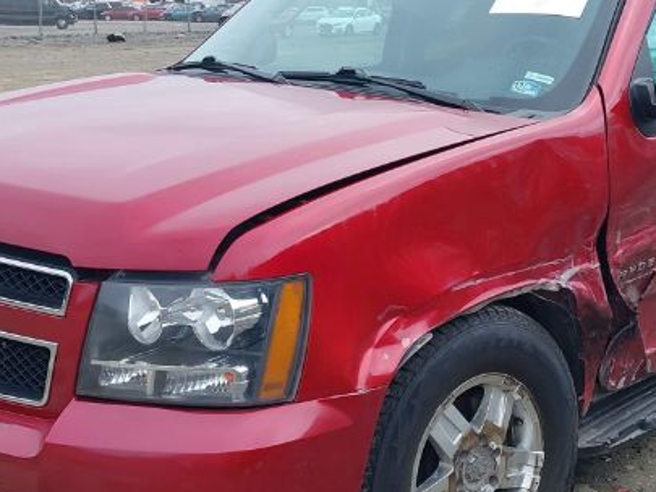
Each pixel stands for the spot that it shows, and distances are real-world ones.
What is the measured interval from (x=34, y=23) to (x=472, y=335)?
37.6 meters

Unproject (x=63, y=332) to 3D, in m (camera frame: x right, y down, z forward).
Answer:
(-0.59, 0.20, 2.33)

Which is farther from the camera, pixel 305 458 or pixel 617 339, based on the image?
pixel 617 339

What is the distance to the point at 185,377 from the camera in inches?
89.9

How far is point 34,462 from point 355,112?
130 cm

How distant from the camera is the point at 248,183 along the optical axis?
2.40m

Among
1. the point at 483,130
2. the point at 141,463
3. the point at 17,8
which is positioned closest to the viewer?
the point at 141,463

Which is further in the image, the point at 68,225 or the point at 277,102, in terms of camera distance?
the point at 277,102

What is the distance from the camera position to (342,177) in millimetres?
2442

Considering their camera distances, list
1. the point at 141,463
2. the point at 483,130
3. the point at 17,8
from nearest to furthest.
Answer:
the point at 141,463 → the point at 483,130 → the point at 17,8

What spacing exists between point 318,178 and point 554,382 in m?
1.02

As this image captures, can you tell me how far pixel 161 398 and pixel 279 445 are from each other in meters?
0.28

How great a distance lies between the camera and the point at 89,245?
2297 millimetres

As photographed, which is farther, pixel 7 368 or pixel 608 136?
pixel 608 136

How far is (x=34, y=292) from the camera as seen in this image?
94.1 inches

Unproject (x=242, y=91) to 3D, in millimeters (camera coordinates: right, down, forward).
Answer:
(-276, -504, 3352)

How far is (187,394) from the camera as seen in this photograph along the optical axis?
2.28m

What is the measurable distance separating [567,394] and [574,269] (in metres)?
0.38

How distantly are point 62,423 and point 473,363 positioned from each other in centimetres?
104

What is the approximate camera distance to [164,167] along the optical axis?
2.49 meters

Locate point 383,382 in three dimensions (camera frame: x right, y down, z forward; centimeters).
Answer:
(13, 32, 239)

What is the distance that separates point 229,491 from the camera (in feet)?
7.26

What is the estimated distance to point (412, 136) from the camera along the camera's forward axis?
2.70 meters
